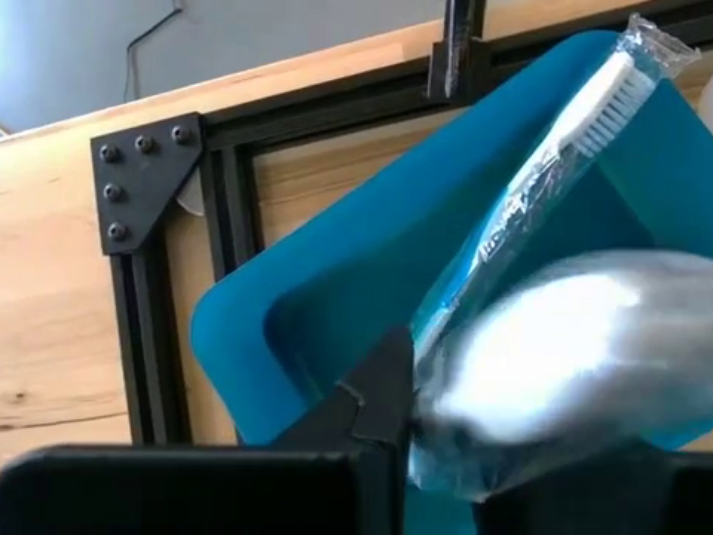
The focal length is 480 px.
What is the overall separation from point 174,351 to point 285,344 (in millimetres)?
62

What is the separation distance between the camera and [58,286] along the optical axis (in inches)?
10.55

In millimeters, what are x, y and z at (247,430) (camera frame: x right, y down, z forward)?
(-40, 60, 178)

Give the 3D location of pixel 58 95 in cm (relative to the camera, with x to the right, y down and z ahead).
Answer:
(-78.9, -45.5, 131.1)

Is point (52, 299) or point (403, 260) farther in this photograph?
point (52, 299)

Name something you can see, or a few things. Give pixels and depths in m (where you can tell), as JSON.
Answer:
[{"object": "blue bin", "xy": [348, 297], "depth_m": 0.223}, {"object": "wrapped toothbrush", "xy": [556, 193]}]

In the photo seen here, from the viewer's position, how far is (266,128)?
230 millimetres

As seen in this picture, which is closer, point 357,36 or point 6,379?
point 6,379

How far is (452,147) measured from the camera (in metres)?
0.17

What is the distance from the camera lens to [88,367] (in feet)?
0.85

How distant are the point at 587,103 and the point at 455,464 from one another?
4.69 inches

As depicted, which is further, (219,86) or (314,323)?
(219,86)

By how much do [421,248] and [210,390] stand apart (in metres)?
0.12

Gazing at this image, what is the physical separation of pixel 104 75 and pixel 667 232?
1.43 m

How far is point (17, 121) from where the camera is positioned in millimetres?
1342

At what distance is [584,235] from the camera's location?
0.21 meters

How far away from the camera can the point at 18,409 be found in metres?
0.27

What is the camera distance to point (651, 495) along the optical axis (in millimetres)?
35
